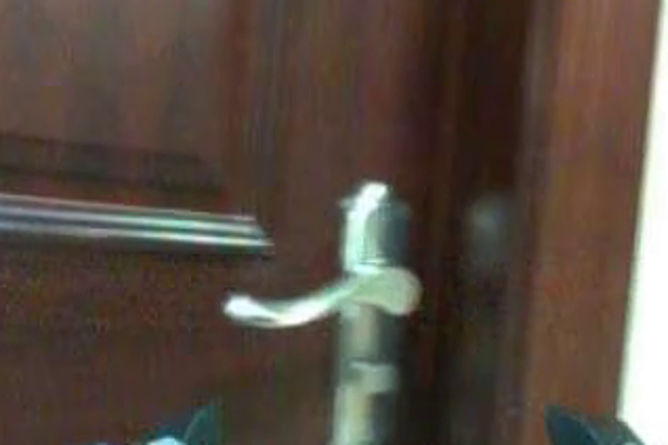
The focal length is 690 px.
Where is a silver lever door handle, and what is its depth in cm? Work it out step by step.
Location: (391, 290)
Edge pixels: (223, 308), (420, 288)
Apparent span = sqrt((420 - 223)**2 + (308 - 288)**2) = 198 px
Real span ~ 13.4 cm
Distance = focal length * real span / apparent span = 690 * 13.4 / 198 = 46.7 cm
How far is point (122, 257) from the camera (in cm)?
46.2
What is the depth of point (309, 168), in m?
0.497
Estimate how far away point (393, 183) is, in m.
0.516
